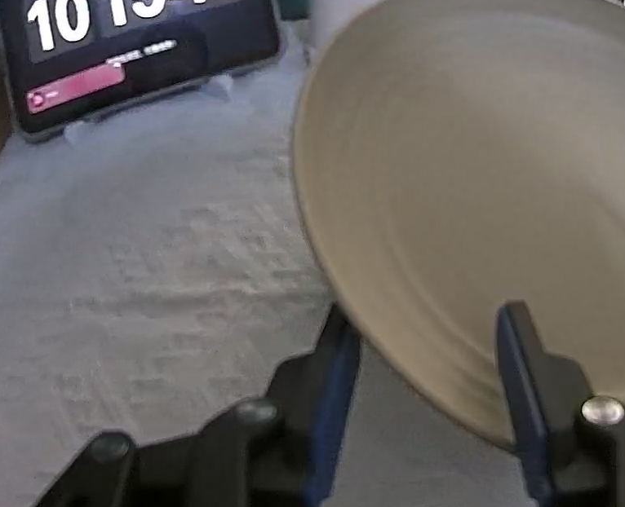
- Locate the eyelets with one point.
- The camera can't see the eyelets from here.
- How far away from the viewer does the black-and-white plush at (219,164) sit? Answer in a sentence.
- The camera can't see the black-and-white plush from here.
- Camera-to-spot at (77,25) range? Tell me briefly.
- Maybe 34.9 centimetres.
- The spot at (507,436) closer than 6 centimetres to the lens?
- No.
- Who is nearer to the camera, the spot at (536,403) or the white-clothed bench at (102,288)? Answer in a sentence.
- The spot at (536,403) is closest.
